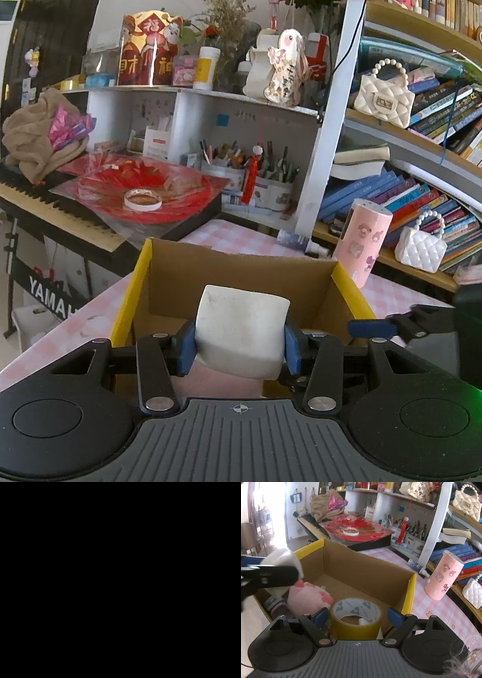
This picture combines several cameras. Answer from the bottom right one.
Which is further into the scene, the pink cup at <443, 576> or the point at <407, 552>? The point at <407, 552>.
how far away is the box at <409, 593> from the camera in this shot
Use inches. ~6.6 in.
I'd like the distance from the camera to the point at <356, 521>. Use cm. ~60.3 cm.
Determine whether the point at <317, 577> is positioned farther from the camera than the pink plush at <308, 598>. Yes.
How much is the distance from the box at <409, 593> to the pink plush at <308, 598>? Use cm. ~16.1 cm.
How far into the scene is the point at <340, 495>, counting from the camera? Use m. ~0.837 m.
